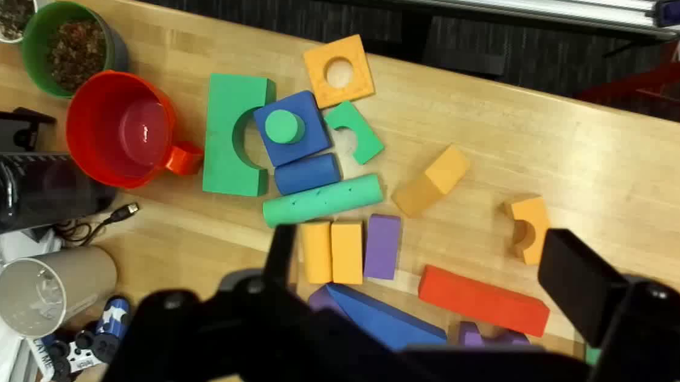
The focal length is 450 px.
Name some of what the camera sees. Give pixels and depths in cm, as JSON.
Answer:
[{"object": "short green cylinder", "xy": [284, 127], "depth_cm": 41.5}, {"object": "green arch", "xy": [232, 133], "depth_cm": 45.2}, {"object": "purple block", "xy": [383, 246], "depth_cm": 43.7}, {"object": "red block", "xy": [484, 300], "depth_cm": 42.8}, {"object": "blue triangular block", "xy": [390, 317], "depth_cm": 44.4}, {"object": "long green cylinder", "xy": [324, 199], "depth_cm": 44.1}]

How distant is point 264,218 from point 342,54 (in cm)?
18.7

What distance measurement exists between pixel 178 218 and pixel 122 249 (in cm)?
8.1

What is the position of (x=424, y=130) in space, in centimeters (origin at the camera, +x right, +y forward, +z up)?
(8.4, 44.5, 6.0)

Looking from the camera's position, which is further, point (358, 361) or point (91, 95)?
point (91, 95)

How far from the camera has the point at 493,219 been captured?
0.44m

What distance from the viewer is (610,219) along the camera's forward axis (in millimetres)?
427

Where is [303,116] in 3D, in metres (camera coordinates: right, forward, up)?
(-0.036, 0.439, 0.073)

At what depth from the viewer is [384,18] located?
129.9cm

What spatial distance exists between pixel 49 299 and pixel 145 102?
0.784ft

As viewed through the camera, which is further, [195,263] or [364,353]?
[195,263]

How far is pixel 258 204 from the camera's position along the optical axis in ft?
1.58

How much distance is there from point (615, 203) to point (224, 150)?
1.262ft

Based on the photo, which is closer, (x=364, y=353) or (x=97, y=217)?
(x=364, y=353)

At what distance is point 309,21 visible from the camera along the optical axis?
51.71 inches

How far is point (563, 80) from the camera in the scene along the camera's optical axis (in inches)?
48.80

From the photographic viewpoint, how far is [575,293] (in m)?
0.13

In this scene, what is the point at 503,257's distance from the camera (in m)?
0.45
